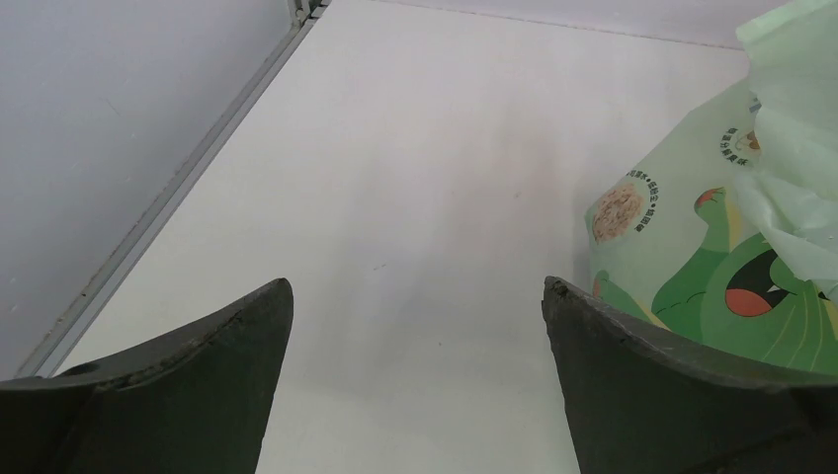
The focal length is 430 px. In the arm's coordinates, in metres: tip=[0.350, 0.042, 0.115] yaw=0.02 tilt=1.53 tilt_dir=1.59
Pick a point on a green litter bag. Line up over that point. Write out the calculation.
Green litter bag: at (711, 272)
Spot straight below the gripper: (418, 388)
Gap right in the image ≈ 0.127 m
Gap up in the image ≈ 0.021 m
Image right, in the arm's axes = (cos(yaw), sin(yaw)) = (cos(0.02), sin(0.02)) = (1.000, 0.020)
Image up, in the arm's axes = (-sin(yaw), cos(yaw)) = (-0.020, 1.000)
Move = gap right × image right + gap up × image up = 0.127 × (1.000, 0.020) + 0.021 × (-0.020, 1.000) = (0.127, 0.024) m
New position = tip + move = (0.350, 0.042) + (0.127, 0.024) = (0.477, 0.066) m
Length of the move = √(0.127² + 0.024²) = 0.129 m
Lined up before the move (within 0.02 m)? 0.129 ≥ 0.02, so no
